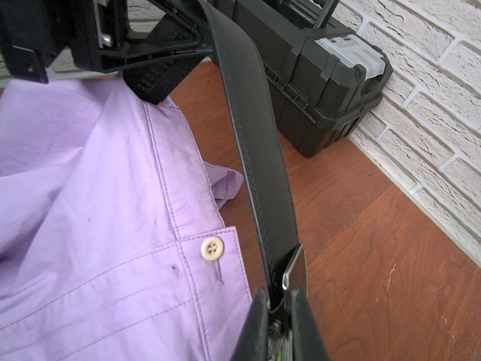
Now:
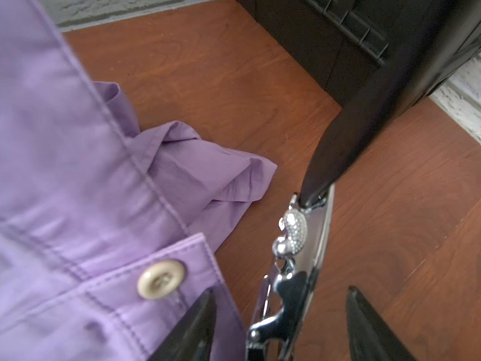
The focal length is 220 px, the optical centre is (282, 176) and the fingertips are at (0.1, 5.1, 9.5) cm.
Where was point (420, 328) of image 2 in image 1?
[331, 273]
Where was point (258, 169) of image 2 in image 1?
[232, 178]
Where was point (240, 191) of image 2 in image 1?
[219, 192]
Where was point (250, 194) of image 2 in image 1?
[226, 194]
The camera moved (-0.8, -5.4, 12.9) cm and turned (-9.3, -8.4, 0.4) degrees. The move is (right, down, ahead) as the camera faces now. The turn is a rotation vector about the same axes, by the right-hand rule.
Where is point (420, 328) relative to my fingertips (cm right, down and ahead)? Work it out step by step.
Same point in image 1: (331, 273)
Lens distortion: small
Corrected for the turn = (331, 273) rotated by (9.3, 8.4, -0.4) degrees = (363, 236)
Shift in y = 236 − 328 = -92 px
Pixels from centre = 236 − 176 = 60 px
Depth = (focal length × move down − pixels from centre × move ahead) / shift = (220 × (-5.4) − 60 × 12.9) / (-92) = (-1188 − 774) / (-92) = -1962 / (-92) = 21.3 cm
Right of the camera ≈ 13.4 cm
Down from the camera ≈ 13.8 cm
From the fingertips = (right, down, depth) − fingertips = (13.4, 13.8, 21.3) − (0.1, 5.1, 9.5) = (13.3, 8.7, 11.8) cm
Between the fingers? no
